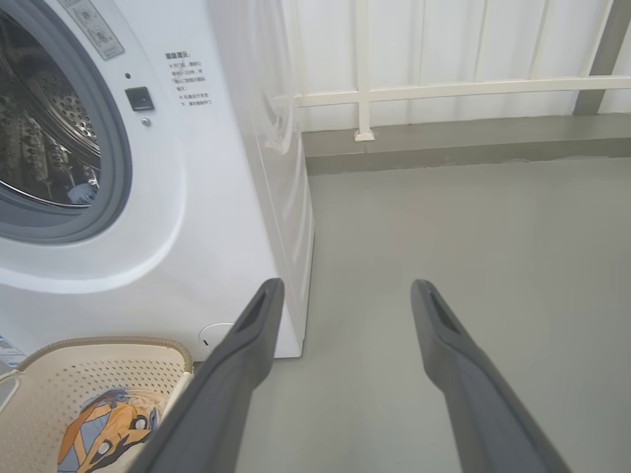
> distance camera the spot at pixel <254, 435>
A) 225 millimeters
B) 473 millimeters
B
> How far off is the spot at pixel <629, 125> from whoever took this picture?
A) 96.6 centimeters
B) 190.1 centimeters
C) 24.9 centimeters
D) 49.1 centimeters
A
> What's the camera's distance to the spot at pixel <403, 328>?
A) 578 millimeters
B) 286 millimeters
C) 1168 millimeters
A
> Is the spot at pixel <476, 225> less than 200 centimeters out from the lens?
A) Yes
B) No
A
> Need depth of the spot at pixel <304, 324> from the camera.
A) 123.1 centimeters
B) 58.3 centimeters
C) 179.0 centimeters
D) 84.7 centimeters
B
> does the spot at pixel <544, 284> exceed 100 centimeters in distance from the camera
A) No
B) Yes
A
